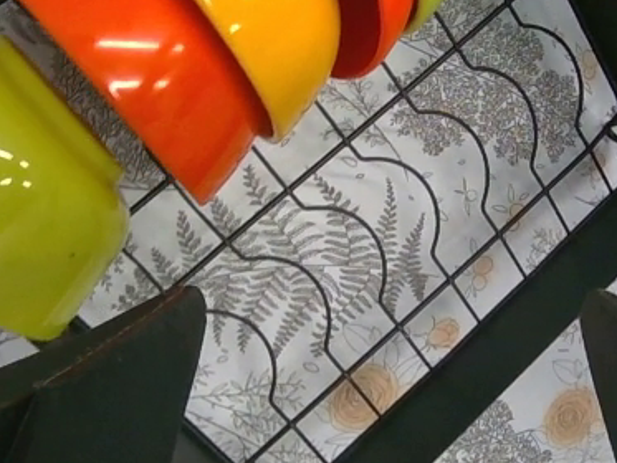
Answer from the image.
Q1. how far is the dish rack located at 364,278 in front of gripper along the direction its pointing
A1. Approx. 11.5 centimetres.

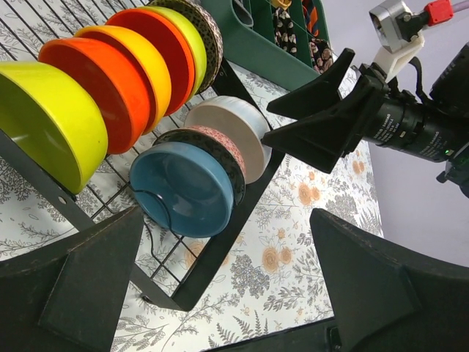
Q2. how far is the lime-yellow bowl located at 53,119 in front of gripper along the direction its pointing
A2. Approx. 6.9 centimetres.

